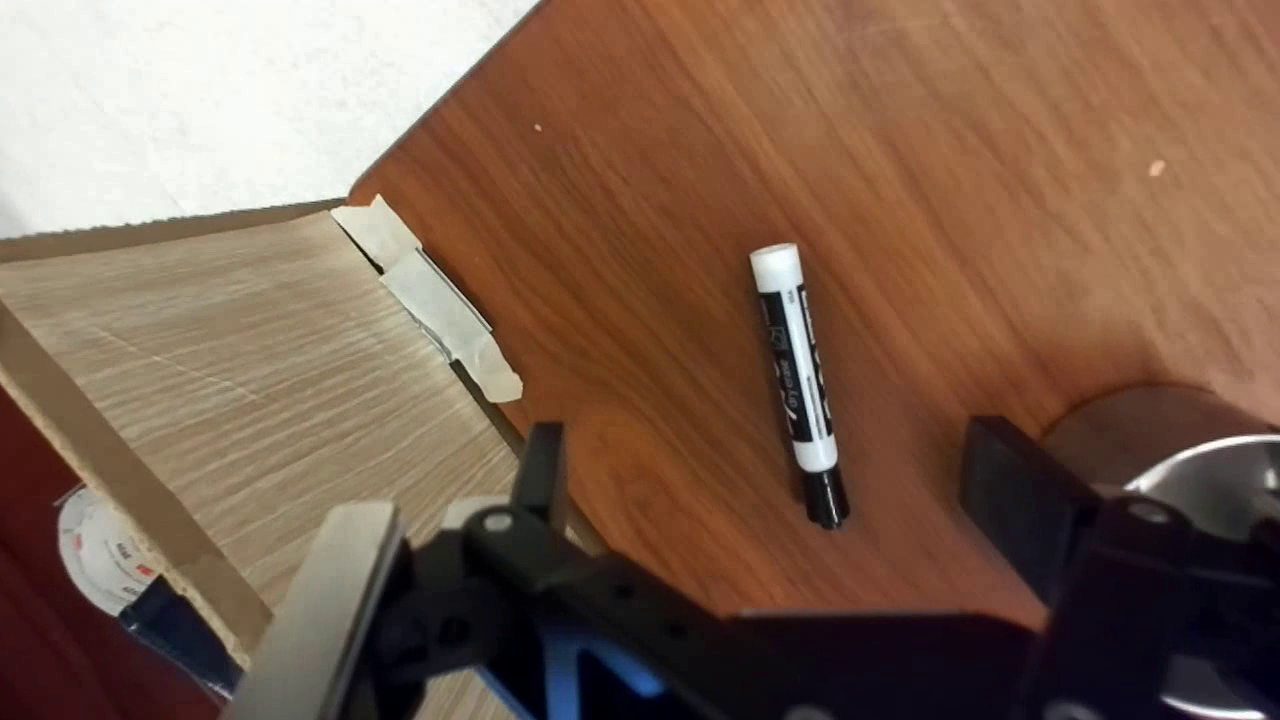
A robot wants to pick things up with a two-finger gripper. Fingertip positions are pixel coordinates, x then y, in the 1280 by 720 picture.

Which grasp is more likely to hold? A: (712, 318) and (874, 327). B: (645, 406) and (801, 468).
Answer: A

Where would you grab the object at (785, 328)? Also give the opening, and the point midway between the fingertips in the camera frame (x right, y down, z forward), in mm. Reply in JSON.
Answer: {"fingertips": [[757, 394], [851, 377]], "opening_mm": 39, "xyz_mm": [69, 10, 309]}

